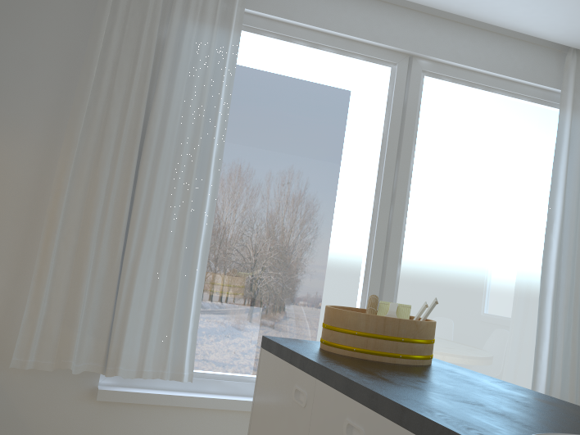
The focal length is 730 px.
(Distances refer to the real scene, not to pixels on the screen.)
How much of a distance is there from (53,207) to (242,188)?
0.92 meters

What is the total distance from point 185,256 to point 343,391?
1811mm

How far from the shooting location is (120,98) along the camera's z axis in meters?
3.41

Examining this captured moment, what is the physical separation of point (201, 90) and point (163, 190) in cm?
52

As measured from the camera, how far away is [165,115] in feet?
11.3

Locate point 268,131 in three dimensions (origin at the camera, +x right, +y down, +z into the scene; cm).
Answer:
(-11, -45, 378)

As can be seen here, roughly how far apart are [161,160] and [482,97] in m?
1.93

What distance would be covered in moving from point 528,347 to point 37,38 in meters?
3.12

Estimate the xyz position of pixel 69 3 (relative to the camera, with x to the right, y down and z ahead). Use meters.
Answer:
(-1.04, -1.01, 3.42)

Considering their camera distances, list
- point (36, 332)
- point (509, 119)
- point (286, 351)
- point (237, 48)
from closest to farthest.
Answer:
point (286, 351) → point (36, 332) → point (237, 48) → point (509, 119)

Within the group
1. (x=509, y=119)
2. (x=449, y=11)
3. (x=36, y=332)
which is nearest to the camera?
(x=36, y=332)

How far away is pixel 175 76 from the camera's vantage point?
3.46 m

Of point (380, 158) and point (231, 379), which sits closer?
point (231, 379)

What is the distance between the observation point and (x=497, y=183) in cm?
417

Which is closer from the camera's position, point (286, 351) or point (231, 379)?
point (286, 351)

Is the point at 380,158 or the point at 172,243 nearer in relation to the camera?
the point at 172,243

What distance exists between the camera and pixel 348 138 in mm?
3908

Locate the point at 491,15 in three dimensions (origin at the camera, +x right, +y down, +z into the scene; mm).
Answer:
(1104, -1105, 3839)

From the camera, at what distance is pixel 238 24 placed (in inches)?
143

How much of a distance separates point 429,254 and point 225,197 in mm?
1192

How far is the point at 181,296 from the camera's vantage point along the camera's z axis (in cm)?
348

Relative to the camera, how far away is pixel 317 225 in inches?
151

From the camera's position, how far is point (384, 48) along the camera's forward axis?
13.0 ft
